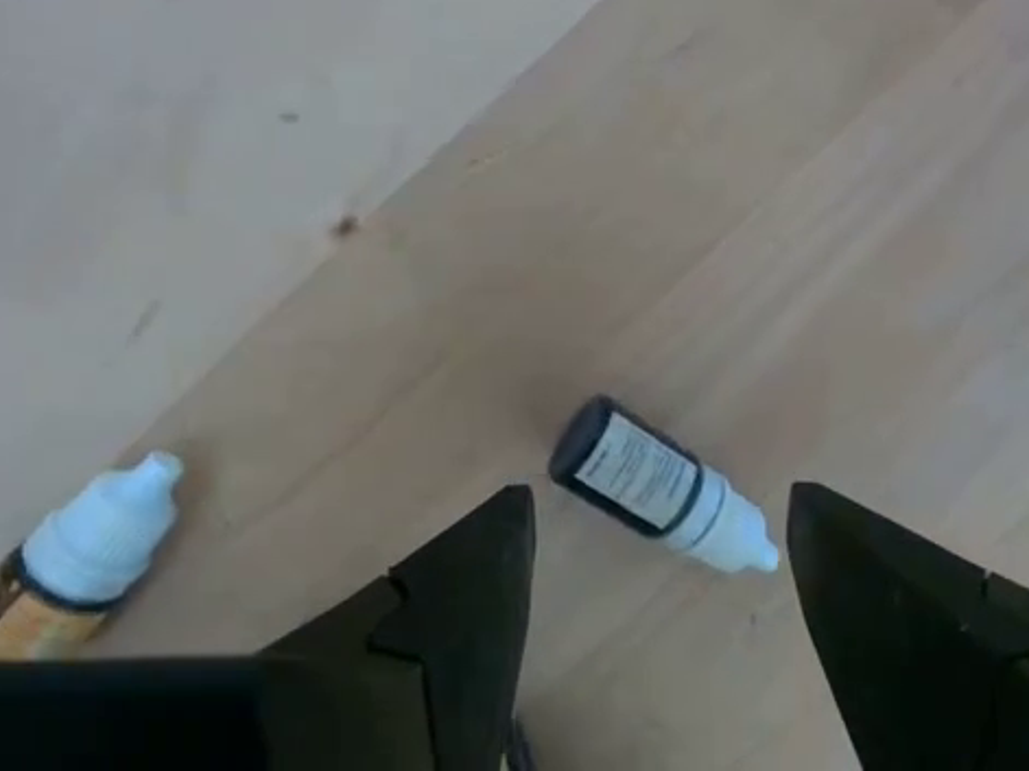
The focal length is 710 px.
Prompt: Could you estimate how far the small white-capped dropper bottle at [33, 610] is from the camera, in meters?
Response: It's 0.112 meters away.

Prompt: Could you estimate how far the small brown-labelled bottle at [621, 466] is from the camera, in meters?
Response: It's 0.119 meters away.

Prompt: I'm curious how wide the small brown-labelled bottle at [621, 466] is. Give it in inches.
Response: Maybe 0.6 inches.

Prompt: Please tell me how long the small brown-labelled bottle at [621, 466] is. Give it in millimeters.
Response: close to 48 millimeters

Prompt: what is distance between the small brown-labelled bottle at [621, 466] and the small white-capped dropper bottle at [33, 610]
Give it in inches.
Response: Approximately 3.8 inches.

